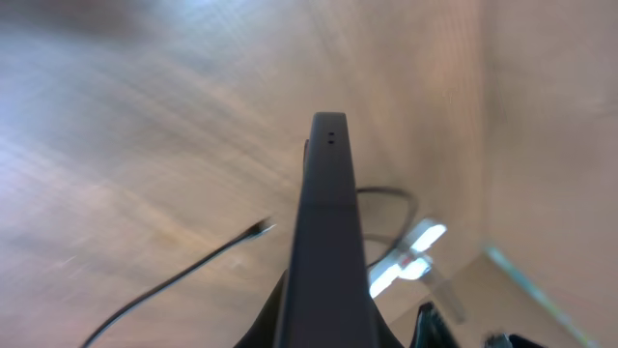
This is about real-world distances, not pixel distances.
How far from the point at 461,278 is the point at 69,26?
1045 mm

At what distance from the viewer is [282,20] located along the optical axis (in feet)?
0.749

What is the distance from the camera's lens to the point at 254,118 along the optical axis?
0.882ft

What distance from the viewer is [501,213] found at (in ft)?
2.213

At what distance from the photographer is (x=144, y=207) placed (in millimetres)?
273

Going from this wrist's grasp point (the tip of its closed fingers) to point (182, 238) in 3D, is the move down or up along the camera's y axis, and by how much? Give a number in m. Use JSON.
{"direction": "down", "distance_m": 0.031}

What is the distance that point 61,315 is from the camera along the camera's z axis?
12.07 inches

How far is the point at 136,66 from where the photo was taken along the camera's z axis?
7.96 inches

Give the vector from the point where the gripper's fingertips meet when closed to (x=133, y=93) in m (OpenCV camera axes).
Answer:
(-0.118, -0.089, 0.116)

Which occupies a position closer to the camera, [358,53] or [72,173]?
[72,173]

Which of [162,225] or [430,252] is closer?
[162,225]

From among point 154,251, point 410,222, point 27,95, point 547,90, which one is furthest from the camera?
point 410,222

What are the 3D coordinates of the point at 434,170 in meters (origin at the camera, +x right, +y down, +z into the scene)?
(0.188, -0.006, 0.475)

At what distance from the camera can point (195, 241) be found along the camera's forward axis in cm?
32.9

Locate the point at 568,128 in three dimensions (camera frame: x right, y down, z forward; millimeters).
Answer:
(296, -53, 356)

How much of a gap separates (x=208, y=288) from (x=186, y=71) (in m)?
0.278

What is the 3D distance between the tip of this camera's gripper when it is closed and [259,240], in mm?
294

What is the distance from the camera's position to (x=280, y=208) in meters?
0.359

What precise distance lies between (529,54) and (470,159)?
0.696 ft

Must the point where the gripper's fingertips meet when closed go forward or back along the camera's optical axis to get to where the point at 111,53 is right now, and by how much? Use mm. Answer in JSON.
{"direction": "forward", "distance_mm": 96}

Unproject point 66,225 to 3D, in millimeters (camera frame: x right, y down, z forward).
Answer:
(-196, 41, 249)

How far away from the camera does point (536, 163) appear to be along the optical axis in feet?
1.485

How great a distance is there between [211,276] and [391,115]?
285 millimetres

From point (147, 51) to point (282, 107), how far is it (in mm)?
112

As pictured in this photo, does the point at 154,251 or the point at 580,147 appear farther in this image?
the point at 580,147

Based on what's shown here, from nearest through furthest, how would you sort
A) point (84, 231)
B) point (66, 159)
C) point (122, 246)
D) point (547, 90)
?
point (66, 159) → point (84, 231) → point (122, 246) → point (547, 90)

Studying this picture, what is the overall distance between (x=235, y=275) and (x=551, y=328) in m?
0.874
